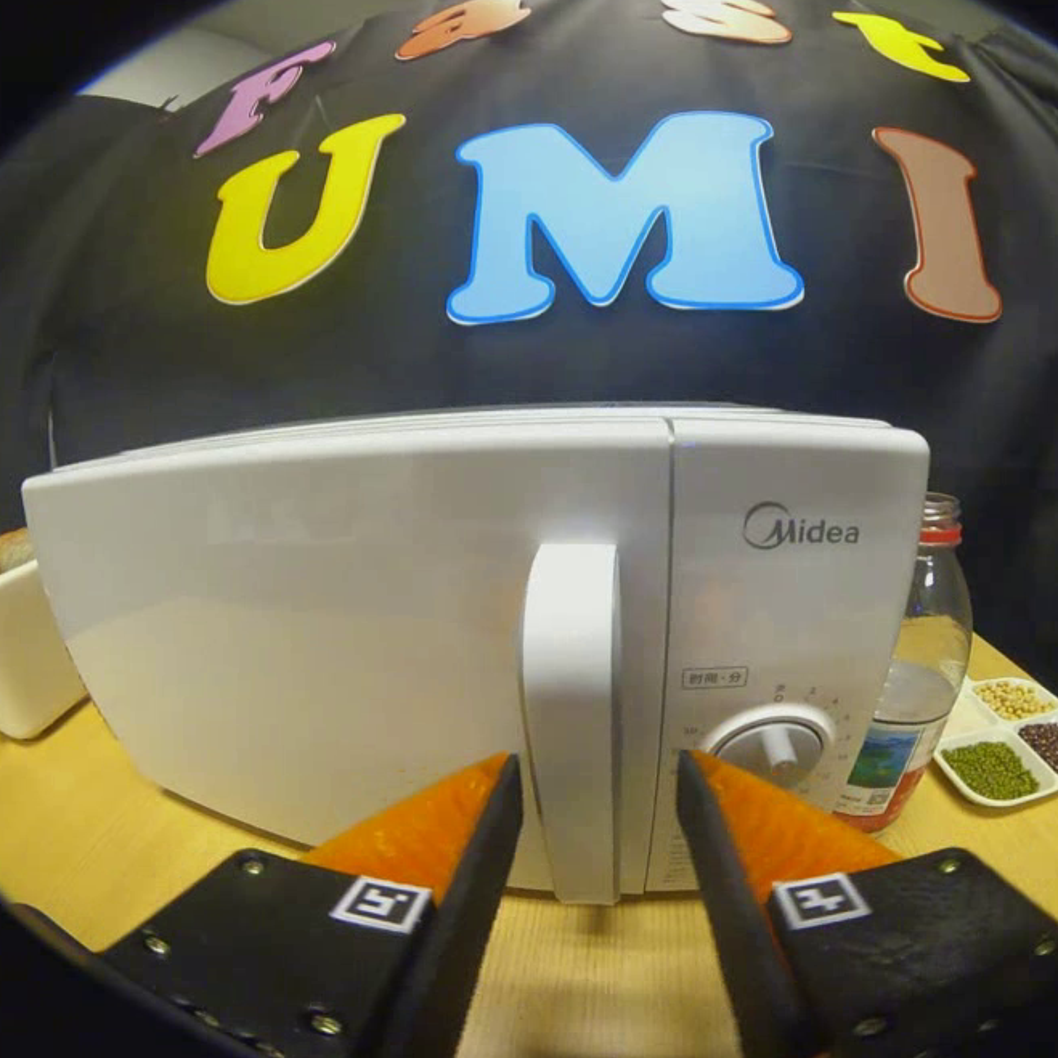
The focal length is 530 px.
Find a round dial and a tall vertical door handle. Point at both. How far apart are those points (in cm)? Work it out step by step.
Round dial: at (773, 744), depth ≈ 14.0 cm
Tall vertical door handle: at (572, 708), depth ≈ 10.8 cm
Difference in the image plane ≈ 6.2 cm
Depth difference = 14.0 - 10.8 = 3.2 cm
Straight-line distance = sqrt(difference in the image plane^2 + depth difference^2) = sqrt(6.2^2 + 3.2^2) = 7.0 cm
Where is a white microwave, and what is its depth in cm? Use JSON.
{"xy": [464, 628], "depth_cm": 13.0}
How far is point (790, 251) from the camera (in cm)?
40.1
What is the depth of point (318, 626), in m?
0.130
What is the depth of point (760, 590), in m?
0.127
